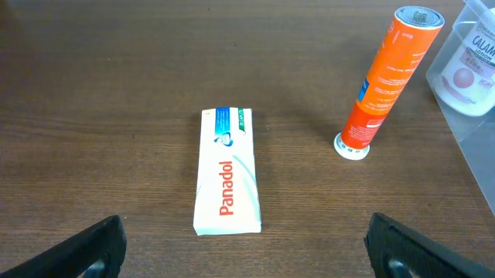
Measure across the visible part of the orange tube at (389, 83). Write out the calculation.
True size ≈ 2.8 cm
Edges: (368, 71), (401, 91)
Apparent size = √((401 − 368)² + (91 − 71)²) = 39 px
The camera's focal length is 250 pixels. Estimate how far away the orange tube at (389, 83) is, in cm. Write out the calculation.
Depth = focal length × true size / apparent size = 250 × 2.8 / 39 = 17.9 cm
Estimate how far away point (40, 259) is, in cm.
6.3
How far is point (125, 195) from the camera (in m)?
0.23
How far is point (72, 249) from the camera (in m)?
0.07
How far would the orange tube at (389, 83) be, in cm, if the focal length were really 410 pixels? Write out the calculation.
Depth = focal length × true size / apparent size = 410 × 2.8 / 39 = 29.4 cm
